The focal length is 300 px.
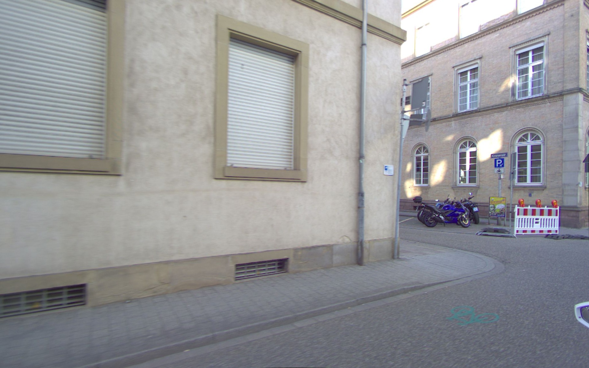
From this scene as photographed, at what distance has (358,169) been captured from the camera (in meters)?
6.05

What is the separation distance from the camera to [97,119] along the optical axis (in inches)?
154

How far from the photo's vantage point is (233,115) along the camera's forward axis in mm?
4914

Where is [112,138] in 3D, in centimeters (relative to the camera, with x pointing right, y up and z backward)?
(-233, 58, -382)

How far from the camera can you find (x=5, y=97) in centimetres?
343

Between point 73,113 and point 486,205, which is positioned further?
point 486,205

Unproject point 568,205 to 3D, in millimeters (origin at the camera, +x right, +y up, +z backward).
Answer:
(12122, -847, -13456)

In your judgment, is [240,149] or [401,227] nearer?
[240,149]

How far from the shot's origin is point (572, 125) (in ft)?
44.2

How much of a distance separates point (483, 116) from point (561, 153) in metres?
4.05

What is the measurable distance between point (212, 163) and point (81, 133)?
5.43 feet

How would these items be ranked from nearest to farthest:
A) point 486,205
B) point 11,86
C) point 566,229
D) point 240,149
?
1. point 11,86
2. point 240,149
3. point 566,229
4. point 486,205

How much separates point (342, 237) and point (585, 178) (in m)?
13.8

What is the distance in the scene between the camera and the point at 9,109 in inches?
136

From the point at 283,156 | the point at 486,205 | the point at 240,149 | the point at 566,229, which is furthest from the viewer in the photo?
the point at 486,205

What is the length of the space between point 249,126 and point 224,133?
1.58ft

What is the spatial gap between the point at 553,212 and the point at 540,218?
357 centimetres

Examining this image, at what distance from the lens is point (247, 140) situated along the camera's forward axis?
16.5 feet

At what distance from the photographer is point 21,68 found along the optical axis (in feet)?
11.5

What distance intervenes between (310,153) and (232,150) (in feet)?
4.75

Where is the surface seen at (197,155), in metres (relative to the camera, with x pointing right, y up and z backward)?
(-1.46, 0.43, -4.45)

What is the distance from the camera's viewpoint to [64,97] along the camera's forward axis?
12.2 ft

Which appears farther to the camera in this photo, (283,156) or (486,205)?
(486,205)
